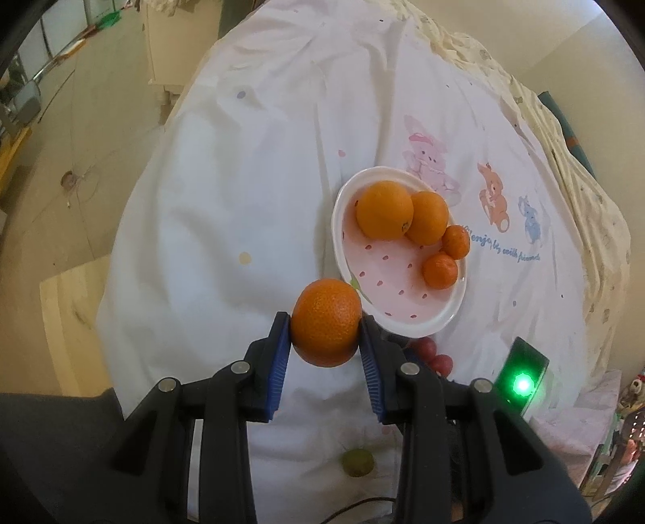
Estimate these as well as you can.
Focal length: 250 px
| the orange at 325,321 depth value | 4 in |
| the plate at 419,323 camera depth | 10 in |
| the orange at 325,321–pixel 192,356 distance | 5 in |
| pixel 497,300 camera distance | 13 in |
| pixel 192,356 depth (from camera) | 6 in |
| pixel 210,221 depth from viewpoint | 7 in |
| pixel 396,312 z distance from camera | 10 in |
